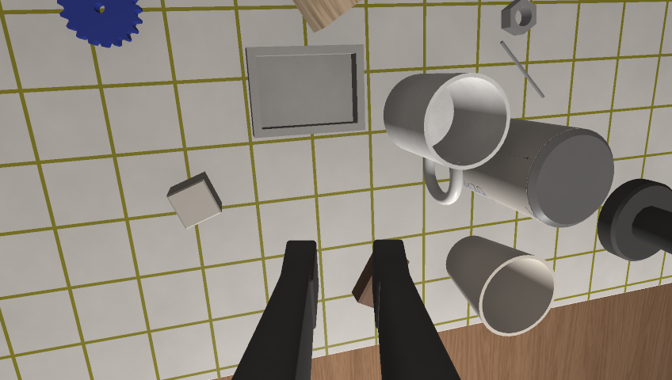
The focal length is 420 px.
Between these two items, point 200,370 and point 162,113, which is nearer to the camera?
point 162,113

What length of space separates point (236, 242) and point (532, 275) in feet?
0.883

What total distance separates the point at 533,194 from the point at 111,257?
32.9 cm

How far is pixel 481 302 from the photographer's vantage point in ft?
1.153

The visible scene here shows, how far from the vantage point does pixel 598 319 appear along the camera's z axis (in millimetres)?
1606

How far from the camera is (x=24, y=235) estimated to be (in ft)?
1.060

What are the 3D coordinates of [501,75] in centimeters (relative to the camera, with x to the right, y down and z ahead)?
(15.2, -10.5, 38.9)

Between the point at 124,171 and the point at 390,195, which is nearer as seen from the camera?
the point at 124,171

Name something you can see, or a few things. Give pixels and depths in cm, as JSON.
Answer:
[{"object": "mug", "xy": [452, 123], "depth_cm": 38.3}, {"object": "can", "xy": [547, 172], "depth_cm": 29.5}, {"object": "cup", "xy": [508, 290], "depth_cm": 40.9}, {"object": "tray", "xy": [306, 89], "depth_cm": 34.5}, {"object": "nut", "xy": [526, 17], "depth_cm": 37.4}, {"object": "gear", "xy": [104, 23], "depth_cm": 28.9}]

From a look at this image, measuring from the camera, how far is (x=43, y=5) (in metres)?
0.290

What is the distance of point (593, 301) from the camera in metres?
1.576

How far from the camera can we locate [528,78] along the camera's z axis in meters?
0.394

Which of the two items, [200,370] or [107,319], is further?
[200,370]

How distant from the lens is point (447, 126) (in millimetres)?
384

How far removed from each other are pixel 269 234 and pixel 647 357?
201.3 centimetres

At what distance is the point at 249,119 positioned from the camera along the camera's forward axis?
0.343 metres

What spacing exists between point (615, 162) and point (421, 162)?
0.733 ft

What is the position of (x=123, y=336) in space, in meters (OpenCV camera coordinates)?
(-0.182, 0.126, 0.362)
